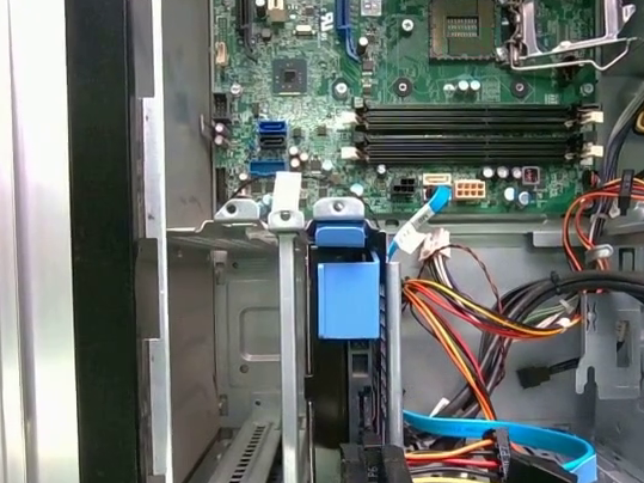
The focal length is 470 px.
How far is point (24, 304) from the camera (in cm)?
31.8
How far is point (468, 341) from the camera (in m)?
0.297
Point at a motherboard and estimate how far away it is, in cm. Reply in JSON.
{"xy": [385, 96], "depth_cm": 30.2}
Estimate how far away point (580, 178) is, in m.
0.306
